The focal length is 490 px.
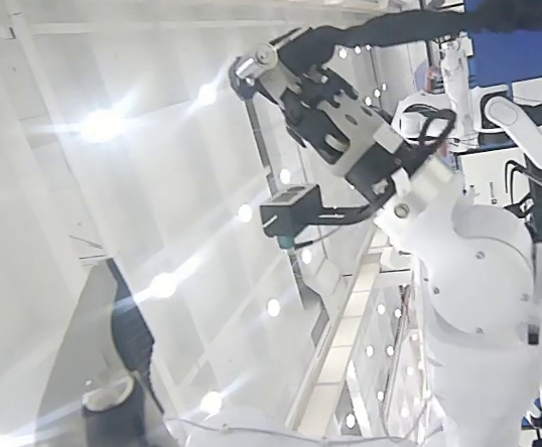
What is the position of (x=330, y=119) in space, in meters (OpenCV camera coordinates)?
(0.045, -0.076, 0.358)

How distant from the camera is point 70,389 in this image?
9.6cm

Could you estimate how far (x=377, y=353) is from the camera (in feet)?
18.981

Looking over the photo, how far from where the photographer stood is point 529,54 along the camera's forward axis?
1001mm

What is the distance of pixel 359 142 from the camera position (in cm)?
35.9

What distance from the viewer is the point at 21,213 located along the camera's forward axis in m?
4.117

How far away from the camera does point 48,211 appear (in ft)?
13.917

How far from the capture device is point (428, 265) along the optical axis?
351mm

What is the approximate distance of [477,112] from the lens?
6.183 feet

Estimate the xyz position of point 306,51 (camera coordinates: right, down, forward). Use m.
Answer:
(0.028, -0.129, 0.368)

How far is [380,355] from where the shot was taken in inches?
227.73
